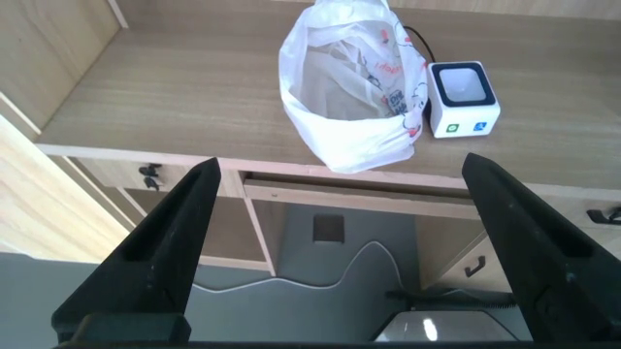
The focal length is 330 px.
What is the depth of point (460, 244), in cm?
79.4
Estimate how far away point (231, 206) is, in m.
1.100
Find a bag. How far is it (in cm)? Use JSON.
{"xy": [354, 87], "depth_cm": 57.5}
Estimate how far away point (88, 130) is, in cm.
52.9
